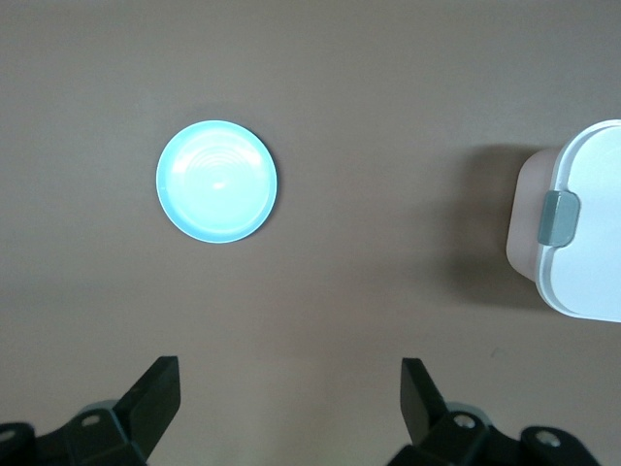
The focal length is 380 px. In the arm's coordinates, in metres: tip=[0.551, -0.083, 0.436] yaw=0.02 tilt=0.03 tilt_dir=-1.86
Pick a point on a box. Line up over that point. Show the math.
Box: at (583, 243)
Where the gripper would land: (310, 243)
Gap right in the picture ≈ 0.325 m
Gap up in the picture ≈ 0.015 m
Picture right, in the arm's axes = (cos(yaw), sin(yaw)) = (cos(0.02), sin(0.02)) = (1.000, 0.020)
Picture up, in the arm's axes = (-sin(yaw), cos(yaw)) = (-0.020, 1.000)
Move = gap right · picture right + gap up · picture up = 0.325 · (1.000, 0.020) + 0.015 · (-0.020, 1.000) = (0.325, 0.021) m
New position = tip + move = (0.551, -0.083) + (0.325, 0.021) = (0.876, -0.062) m
Length of the move = √(0.325² + 0.021²) = 0.326 m
Lined up to begin with (within 0.02 m)? 0.326 ≥ 0.02, so no
